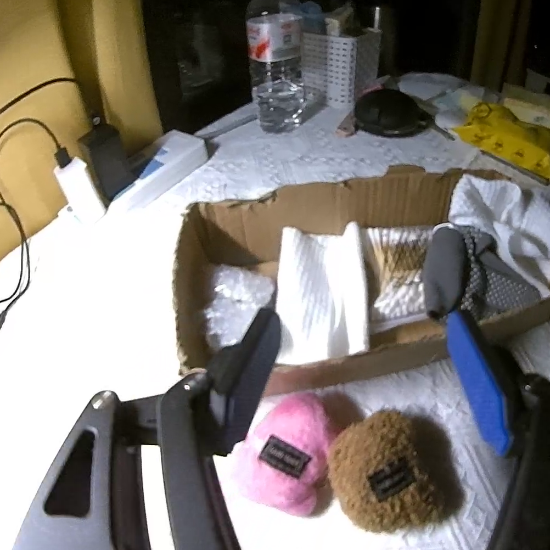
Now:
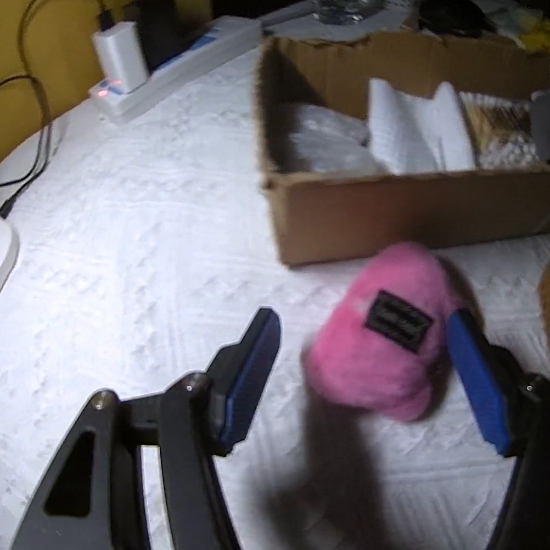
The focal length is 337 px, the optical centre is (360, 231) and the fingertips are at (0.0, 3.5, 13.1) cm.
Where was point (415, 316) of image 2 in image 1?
[297, 454]
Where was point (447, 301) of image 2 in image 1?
[325, 443]
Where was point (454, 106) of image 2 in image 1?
[357, 250]
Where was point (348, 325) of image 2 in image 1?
[250, 455]
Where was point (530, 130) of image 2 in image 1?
[423, 273]
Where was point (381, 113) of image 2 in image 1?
[288, 268]
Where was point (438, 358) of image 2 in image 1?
[320, 479]
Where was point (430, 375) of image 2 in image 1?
[316, 489]
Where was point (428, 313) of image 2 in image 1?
[307, 453]
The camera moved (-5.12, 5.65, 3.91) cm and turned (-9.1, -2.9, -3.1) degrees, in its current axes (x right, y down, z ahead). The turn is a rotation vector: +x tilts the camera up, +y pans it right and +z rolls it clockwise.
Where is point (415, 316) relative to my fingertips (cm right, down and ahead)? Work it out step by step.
Same point in image 1: (297, 454)
Lens distortion: too large to triangulate
Depth by eye ≈ 12.2 cm
Right of the camera ≈ 2.1 cm
Down from the camera ≈ 3.2 cm
From the fingertips = (right, down, depth) - fingertips = (2.1, 3.2, 12.2) - (0.0, 3.5, 13.1) = (2.1, -0.3, -0.9) cm
Between the fingers? maybe
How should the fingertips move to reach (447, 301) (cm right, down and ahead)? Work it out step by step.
Same point in image 1: (325, 443)
Lens distortion: too large to triangulate
Depth by eye ≈ 12.9 cm
Right of the camera ≈ 3.5 cm
Down from the camera ≈ 2.8 cm
From the fingertips = (right, down, depth) - fingertips = (3.5, 2.8, 12.9) - (0.0, 3.5, 13.1) = (3.5, -0.7, -0.2) cm
Between the fingers? maybe
